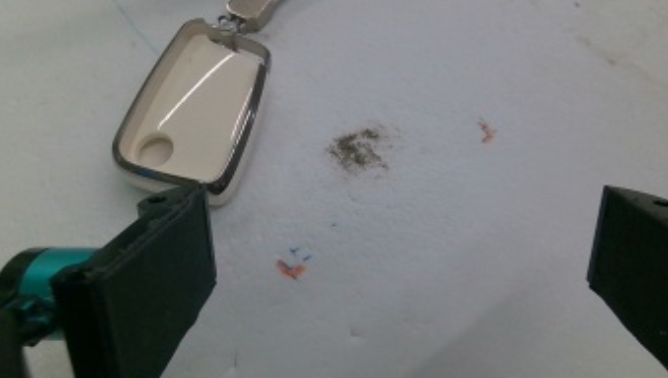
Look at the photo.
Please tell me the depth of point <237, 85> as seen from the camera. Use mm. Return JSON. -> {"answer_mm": 163}
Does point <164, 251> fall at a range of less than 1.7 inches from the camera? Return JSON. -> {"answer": false}
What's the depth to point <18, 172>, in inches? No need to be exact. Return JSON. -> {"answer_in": 6}
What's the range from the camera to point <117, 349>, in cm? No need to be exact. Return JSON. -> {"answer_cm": 6}
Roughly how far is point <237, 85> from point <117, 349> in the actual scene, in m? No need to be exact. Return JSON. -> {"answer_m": 0.12}
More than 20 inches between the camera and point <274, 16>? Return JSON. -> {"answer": false}
